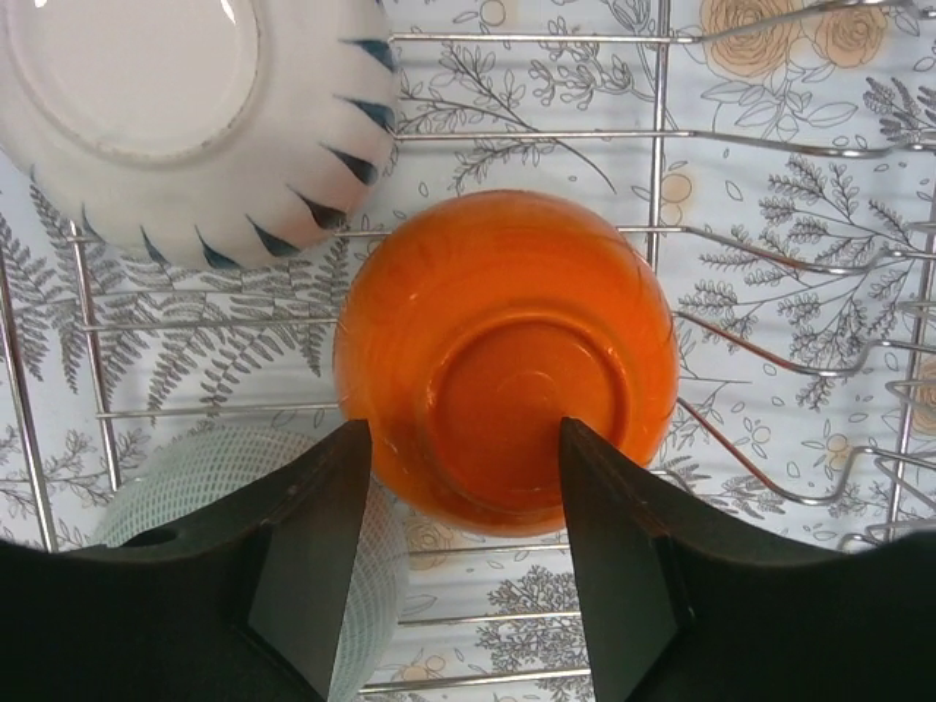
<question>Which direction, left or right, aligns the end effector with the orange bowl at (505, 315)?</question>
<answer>right</answer>
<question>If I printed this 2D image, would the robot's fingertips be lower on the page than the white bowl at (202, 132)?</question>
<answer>yes</answer>
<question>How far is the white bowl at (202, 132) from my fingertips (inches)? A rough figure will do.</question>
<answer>4 in</answer>
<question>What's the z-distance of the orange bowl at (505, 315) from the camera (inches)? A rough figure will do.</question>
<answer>6 in</answer>
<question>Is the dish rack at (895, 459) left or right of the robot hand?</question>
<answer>right</answer>
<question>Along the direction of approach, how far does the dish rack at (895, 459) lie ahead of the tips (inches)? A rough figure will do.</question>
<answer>2 in</answer>
